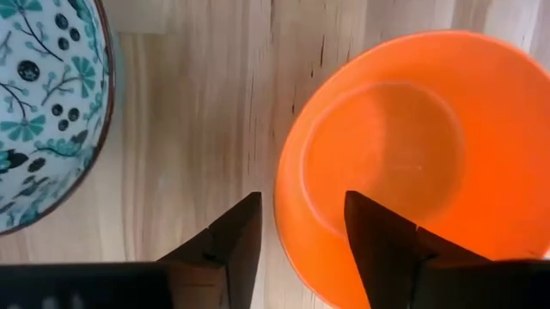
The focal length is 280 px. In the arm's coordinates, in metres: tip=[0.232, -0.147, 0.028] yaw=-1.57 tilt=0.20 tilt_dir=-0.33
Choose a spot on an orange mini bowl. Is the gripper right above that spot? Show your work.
Orange mini bowl: pixel (421, 131)
Where the gripper would land: (297, 186)
Offset right in the picture ≈ 0.063 m
Offset up in the picture ≈ 0.026 m
Picture right, in the arm's axes = (cos(yaw), sin(yaw)) = (cos(-1.57), sin(-1.57)) = (0.001, -1.000)
Picture up, in the arm's axes = (-sin(yaw), cos(yaw)) = (1.000, 0.001)
Move = offset right × picture right + offset up × picture up = 0.063 × (0.001, -1.000) + 0.026 × (1.000, 0.001) = (0.026, -0.063) m
Goal = tip + move = (0.232, -0.147) + (0.026, -0.063) = (0.258, -0.210) m
Distance to move = √(0.026² + (-0.063)²) = 0.068 m
Lined up (within 0.02 m)? 0.068 ≥ 0.02, so no
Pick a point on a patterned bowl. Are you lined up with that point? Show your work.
Patterned bowl: pixel (56, 51)
Where the gripper would land: (297, 186)
Offset right in the picture ≈ -0.105 m
Offset up in the picture ≈ 0.061 m
Picture right, in the arm's axes = (cos(yaw), sin(yaw)) = (cos(-1.57), sin(-1.57)) = (0.001, -1.000)
Picture up, in the arm's axes = (-sin(yaw), cos(yaw)) = (1.000, 0.001)
Move = offset right × picture right + offset up × picture up = -0.105 × (0.001, -1.000) + 0.061 × (1.000, 0.001) = (0.061, 0.105) m
Goal = tip + move = (0.232, -0.147) + (0.061, 0.105) = (0.293, -0.042) m
Distance to move = √(0.061² + 0.105²) = 0.121 m
Lined up (within 0.02 m)? 0.121 ≥ 0.02, so no
